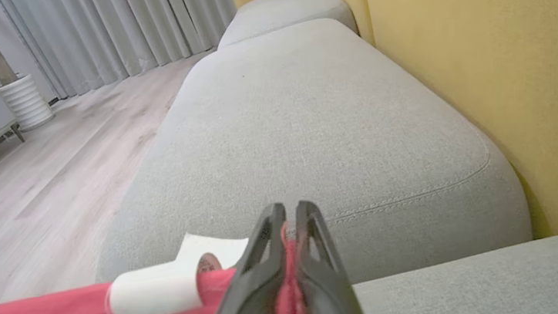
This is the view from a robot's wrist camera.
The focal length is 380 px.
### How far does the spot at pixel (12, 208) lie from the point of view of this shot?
6 feet

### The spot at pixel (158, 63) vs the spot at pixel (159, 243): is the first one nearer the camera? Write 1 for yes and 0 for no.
0

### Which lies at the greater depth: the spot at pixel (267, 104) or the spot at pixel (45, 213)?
The spot at pixel (45, 213)

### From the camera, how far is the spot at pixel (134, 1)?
11 feet

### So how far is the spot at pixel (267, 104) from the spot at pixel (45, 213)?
4 feet

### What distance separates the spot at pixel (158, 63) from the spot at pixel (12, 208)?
7 feet

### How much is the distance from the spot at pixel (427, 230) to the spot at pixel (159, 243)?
1 foot

